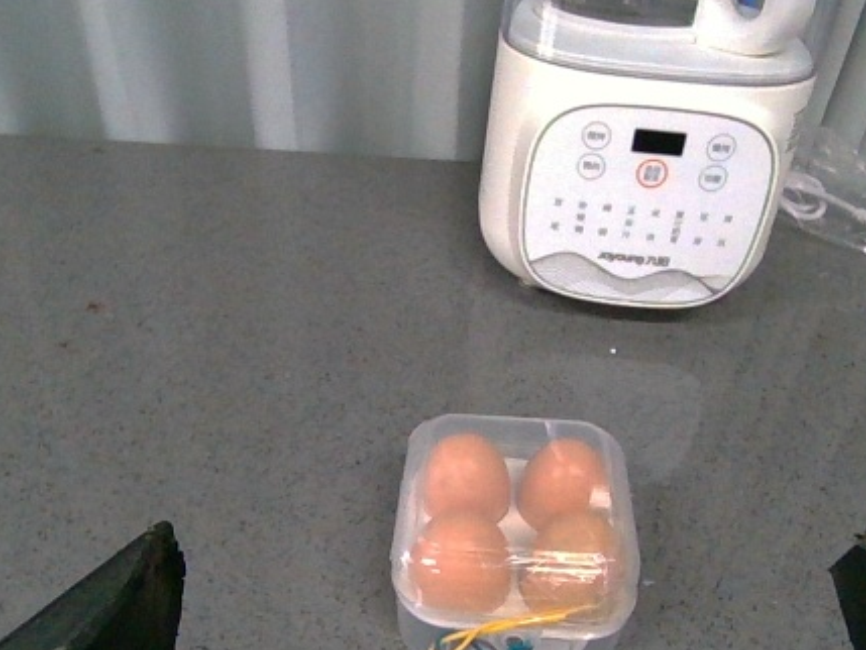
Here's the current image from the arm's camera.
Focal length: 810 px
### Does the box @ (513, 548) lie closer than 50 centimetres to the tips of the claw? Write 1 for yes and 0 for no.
1

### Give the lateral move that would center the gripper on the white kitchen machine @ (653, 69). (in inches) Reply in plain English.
Relative to the jaws, the side-to-side position of the white kitchen machine @ (653, 69) is 4.7 inches right.

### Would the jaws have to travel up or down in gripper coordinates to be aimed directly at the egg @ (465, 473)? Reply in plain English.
To aim directly at the egg @ (465, 473), the end effector must shift, in its own frame, down.

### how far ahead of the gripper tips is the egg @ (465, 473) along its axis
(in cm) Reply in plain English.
The fingertips would draw level with the egg @ (465, 473) after a forward move of 21.0 centimetres.

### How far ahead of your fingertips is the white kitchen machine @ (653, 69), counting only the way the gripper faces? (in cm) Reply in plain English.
Projected onto the approach axis, the distance from the fingertips to the white kitchen machine @ (653, 69) comes to 42.6 centimetres.

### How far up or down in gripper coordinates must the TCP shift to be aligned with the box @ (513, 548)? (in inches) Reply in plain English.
The TCP, moving up or down in the tool frame to center on the box @ (513, 548), needs to go 5.9 inches down.

